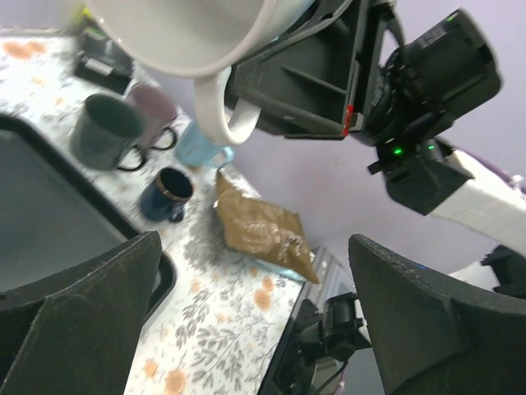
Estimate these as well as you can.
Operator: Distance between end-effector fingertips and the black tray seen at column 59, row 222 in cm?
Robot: Around 38 cm.
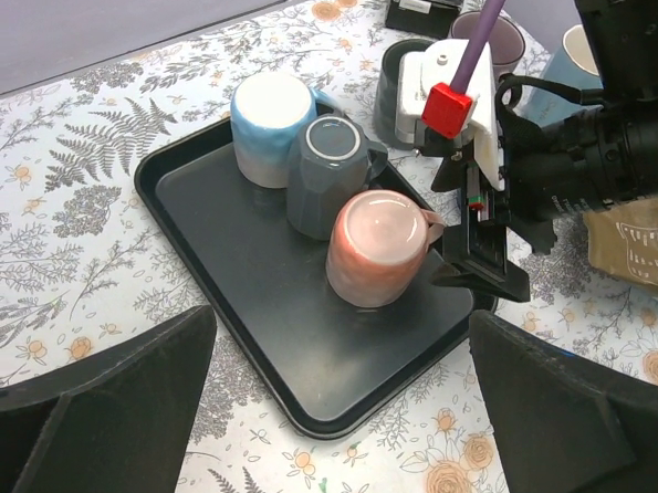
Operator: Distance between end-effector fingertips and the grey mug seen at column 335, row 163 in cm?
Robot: Around 24 cm.
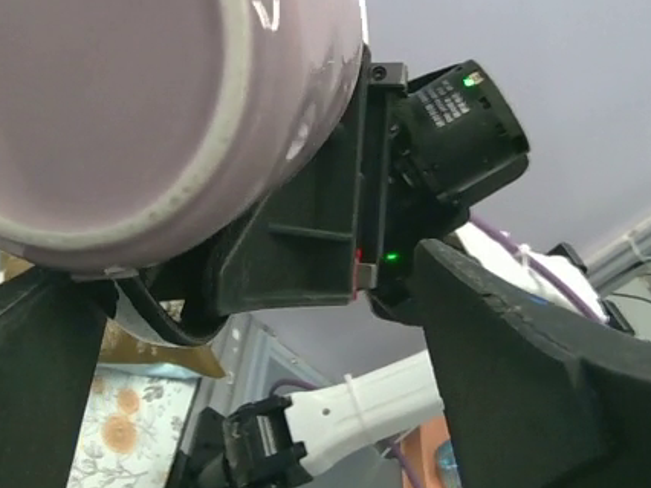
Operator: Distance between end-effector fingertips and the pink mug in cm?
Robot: Around 7 cm.
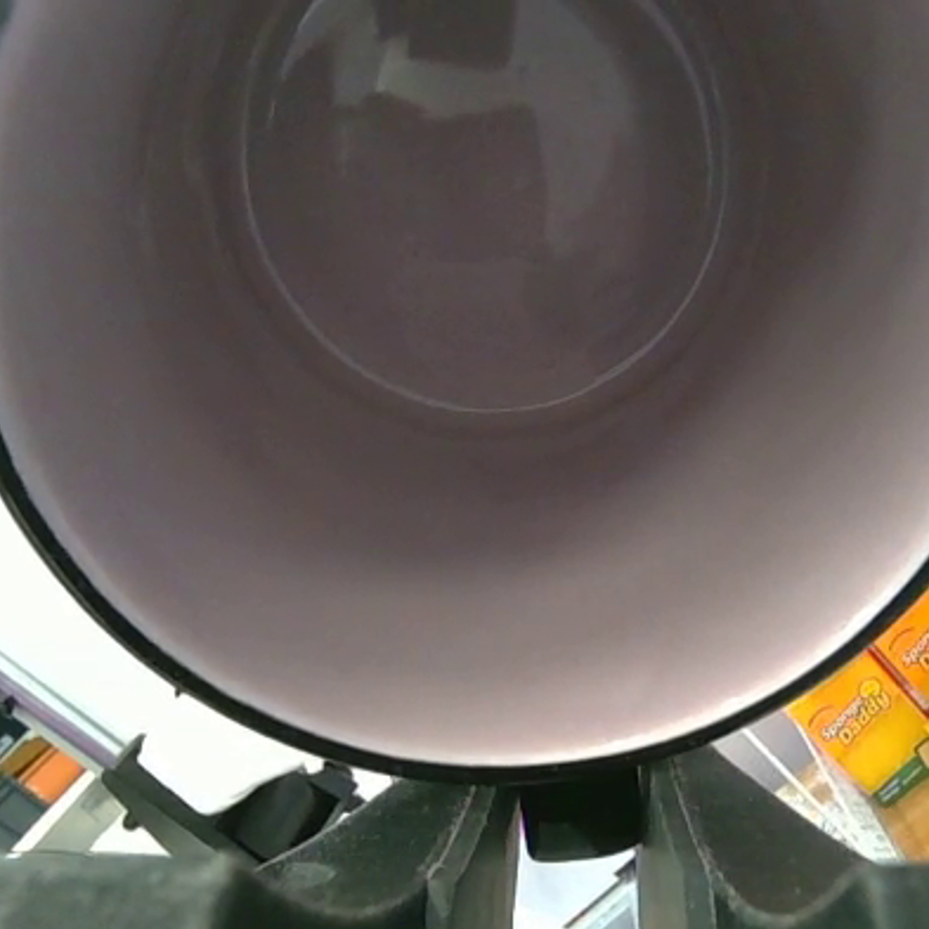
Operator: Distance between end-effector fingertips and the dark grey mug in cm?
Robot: Around 5 cm.
